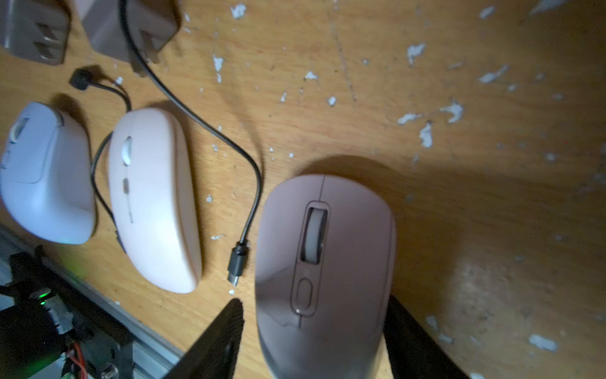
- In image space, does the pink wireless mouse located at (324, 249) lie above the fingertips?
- yes
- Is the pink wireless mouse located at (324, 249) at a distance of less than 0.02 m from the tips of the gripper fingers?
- no
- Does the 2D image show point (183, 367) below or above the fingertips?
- below
